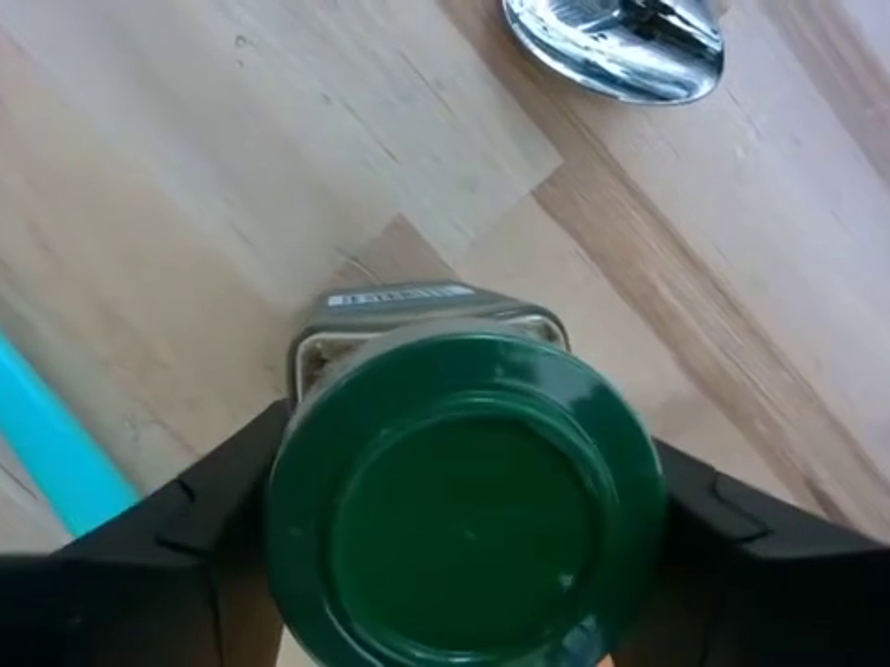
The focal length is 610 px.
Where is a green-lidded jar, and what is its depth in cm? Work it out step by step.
Pixel: (466, 493)
Opposite edges: (271, 476), (660, 473)
Size in the image = √((660 - 271)² + (476 - 473)²) = 389 px
Physical size ≈ 4.5 cm
Distance = focal length × physical size / size in the image = 610 × 4.5 / 389 = 7.1 cm
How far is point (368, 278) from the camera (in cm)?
16.6
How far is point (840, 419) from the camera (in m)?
0.184
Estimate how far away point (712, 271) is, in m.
0.175
